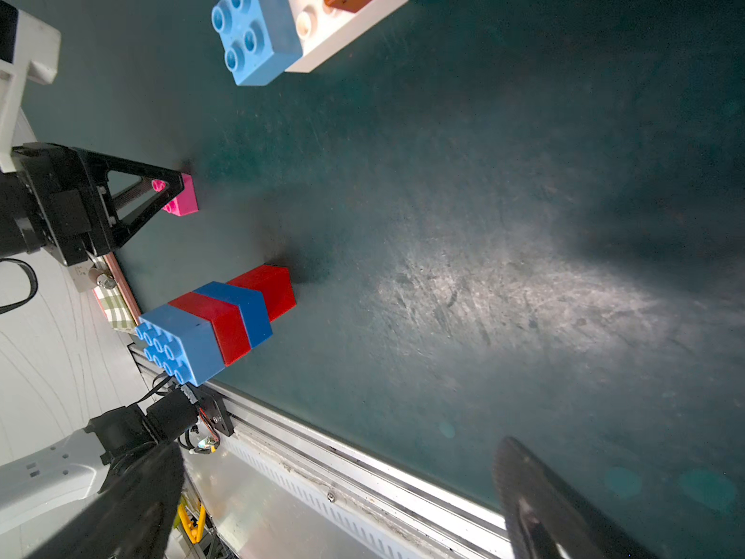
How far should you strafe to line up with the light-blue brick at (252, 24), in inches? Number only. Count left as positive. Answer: 1.4
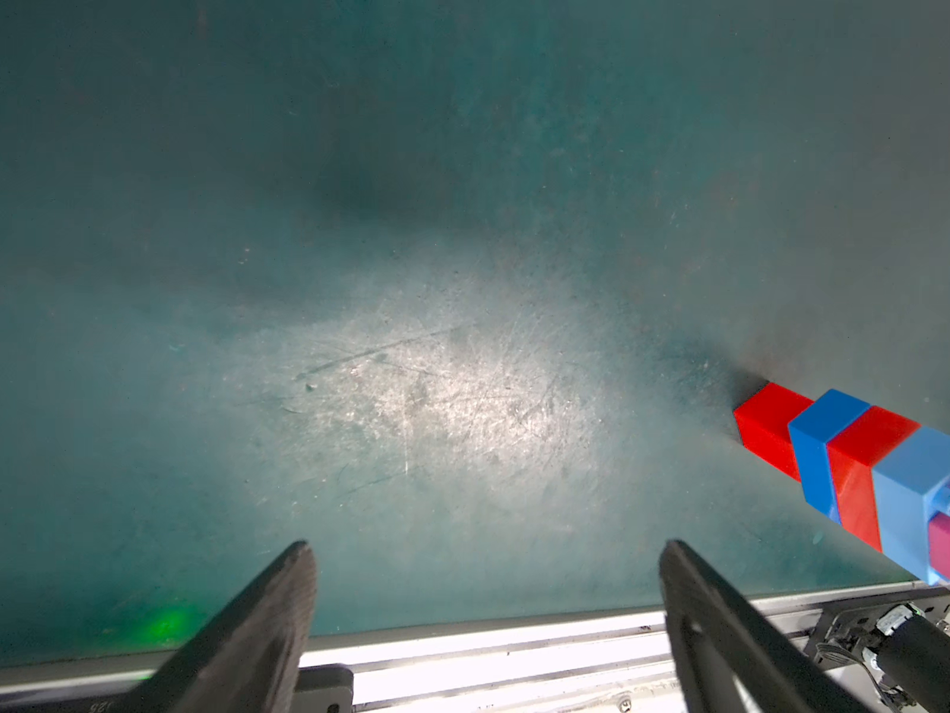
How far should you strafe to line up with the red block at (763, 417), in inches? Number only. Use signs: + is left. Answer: -6.3
